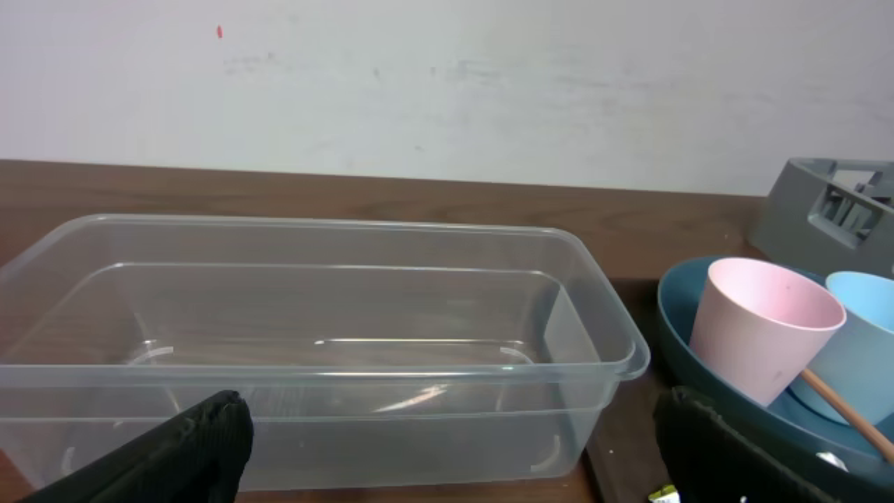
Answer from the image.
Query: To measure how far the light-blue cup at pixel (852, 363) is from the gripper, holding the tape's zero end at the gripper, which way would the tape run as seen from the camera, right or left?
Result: right
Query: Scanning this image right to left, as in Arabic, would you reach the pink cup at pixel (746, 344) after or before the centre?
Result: before
